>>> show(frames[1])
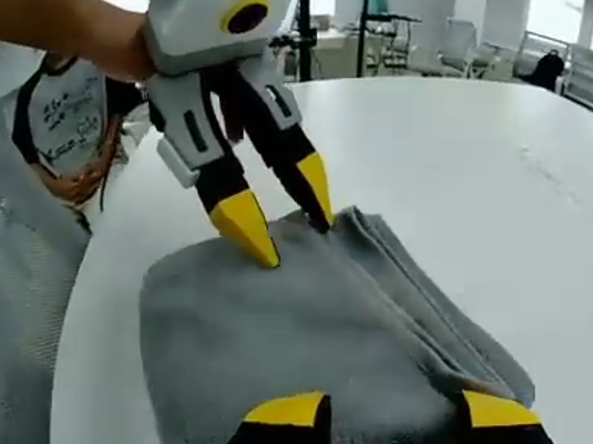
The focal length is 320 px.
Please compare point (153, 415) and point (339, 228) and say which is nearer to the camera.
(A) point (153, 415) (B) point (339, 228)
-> (A)
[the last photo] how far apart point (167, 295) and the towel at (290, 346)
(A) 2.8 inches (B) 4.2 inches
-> (B)
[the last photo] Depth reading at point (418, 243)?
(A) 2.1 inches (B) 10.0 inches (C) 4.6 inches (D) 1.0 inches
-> (B)
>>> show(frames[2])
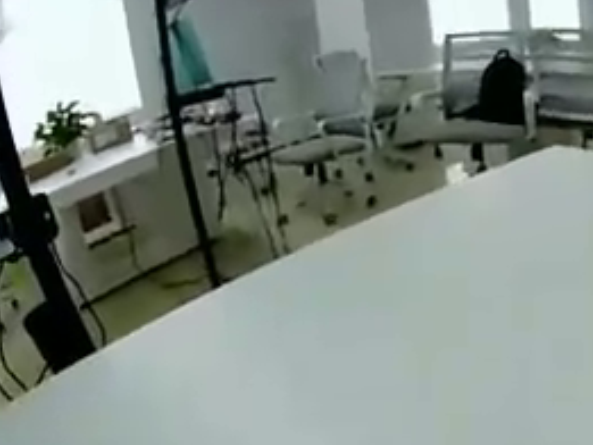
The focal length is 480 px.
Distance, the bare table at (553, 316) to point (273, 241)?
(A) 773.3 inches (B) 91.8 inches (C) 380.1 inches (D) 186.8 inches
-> (B)
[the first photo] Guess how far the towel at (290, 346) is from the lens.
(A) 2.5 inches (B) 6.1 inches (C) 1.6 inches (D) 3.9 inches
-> (B)
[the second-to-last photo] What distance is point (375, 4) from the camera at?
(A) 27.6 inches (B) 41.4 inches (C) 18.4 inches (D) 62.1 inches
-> (D)
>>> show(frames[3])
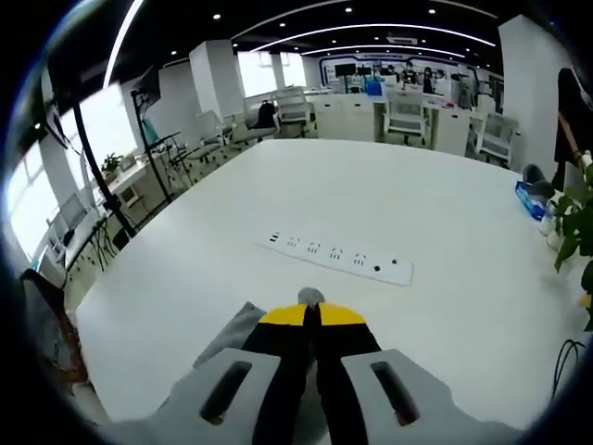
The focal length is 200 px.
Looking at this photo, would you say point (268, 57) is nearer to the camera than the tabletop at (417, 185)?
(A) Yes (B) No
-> (B)
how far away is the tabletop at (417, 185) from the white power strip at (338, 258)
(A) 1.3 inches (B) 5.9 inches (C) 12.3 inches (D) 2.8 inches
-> (C)
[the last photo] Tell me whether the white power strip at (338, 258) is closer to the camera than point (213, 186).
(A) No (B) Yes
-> (B)
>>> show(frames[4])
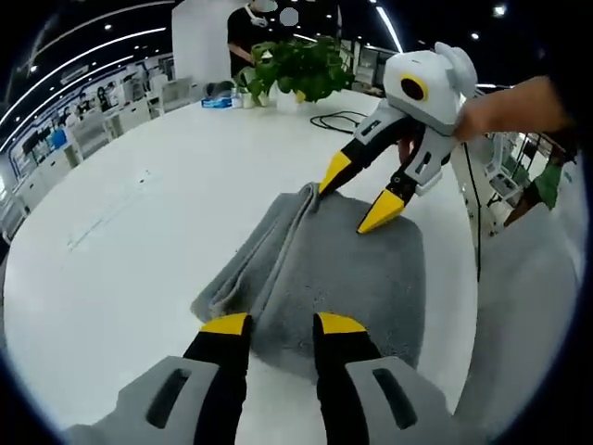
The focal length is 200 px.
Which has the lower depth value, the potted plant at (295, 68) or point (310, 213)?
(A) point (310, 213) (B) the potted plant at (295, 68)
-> (A)
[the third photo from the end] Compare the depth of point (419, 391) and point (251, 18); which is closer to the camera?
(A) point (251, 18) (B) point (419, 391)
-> (B)
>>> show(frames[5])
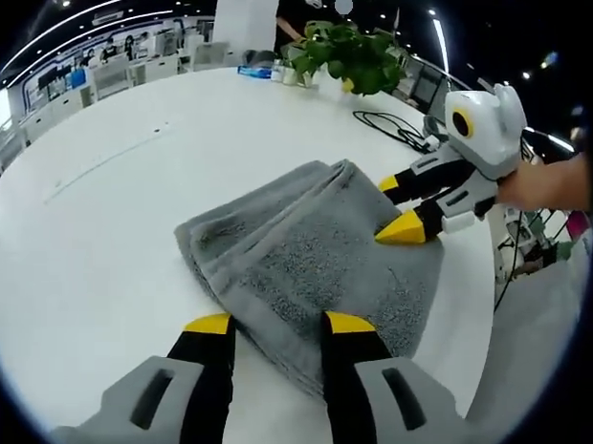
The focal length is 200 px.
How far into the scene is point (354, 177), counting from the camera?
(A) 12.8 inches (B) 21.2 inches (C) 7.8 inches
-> (C)
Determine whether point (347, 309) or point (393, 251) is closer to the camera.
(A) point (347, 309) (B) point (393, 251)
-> (A)
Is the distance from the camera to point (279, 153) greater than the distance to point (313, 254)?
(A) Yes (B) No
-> (A)
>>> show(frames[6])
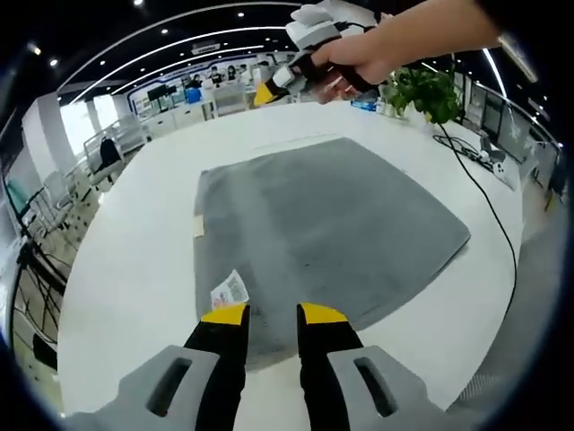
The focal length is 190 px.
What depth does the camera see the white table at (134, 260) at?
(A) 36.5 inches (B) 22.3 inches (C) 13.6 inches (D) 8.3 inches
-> (D)
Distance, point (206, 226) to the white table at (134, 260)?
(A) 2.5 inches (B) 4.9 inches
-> (B)
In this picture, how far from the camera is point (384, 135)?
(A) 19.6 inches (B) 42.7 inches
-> (A)
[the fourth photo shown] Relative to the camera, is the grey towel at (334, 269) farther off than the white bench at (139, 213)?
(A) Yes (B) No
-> (B)
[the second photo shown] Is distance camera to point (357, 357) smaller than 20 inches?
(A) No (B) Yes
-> (B)
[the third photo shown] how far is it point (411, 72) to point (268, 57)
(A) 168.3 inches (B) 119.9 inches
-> (A)
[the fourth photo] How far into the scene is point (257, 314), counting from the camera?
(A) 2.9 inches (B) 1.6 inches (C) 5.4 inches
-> (C)
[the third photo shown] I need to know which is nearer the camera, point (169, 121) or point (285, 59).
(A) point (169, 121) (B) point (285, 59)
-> (A)
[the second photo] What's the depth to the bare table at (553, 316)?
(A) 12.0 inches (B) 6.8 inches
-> (A)
